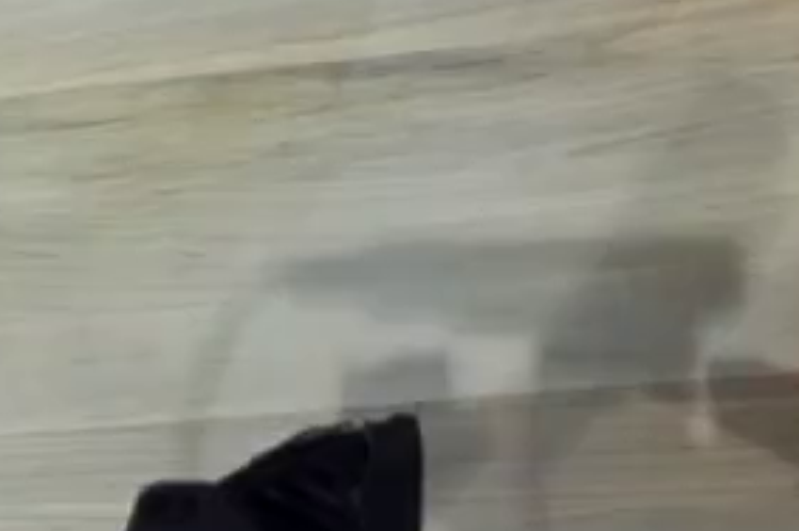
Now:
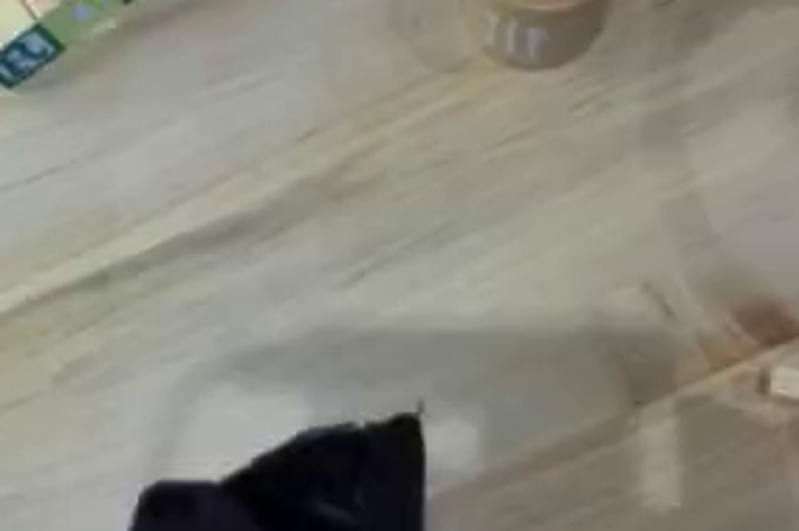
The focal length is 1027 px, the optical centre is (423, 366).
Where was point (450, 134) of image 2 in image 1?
[735, 33]
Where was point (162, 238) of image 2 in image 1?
[412, 48]
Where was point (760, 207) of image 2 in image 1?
out of view
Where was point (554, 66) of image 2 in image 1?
out of view
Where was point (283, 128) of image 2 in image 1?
out of view
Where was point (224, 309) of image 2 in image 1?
[451, 138]
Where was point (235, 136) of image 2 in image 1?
out of view
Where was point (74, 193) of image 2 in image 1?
out of view
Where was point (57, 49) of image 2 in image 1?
out of view
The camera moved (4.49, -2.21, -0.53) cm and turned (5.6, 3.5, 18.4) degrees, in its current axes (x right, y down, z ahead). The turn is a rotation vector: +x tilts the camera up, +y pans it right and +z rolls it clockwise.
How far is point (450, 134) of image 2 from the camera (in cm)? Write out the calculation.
In image 1: (735, 33)
Lens distortion: small
With the camera's turn undone = (735, 33) rotated by (-5.6, -3.5, -18.4) degrees = (561, 76)
Parallax in x = 561 - 450 = 111 px
Pixels from centre = 561 - 423 = 138 px
Depth = (focal length × move right - pixels from centre × move ahead) / parallax = (1027 × 4.49 - 138 × (-0.53)) / 111 = (4611.23 - (-73.14)) / 111 = 4684.37 / 111 = 42.2 cm
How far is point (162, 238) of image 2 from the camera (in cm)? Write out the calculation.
In image 1: (412, 48)
Lens distortion: small
With the camera's turn undone = (412, 48) rotated by (-5.6, -3.5, -18.4) degrees = (269, 181)
Parallax in x = 269 - 162 = 107 px
Pixels from centre = 269 - 423 = -154 px
Depth = (focal length × move right - pixels from centre × move ahead) / parallax = (1027 × 4.49 - (-154) × (-0.53)) / 107 = (4611.23 - 81.62) / 107 = 4529.61 / 107 = 42.3 cm
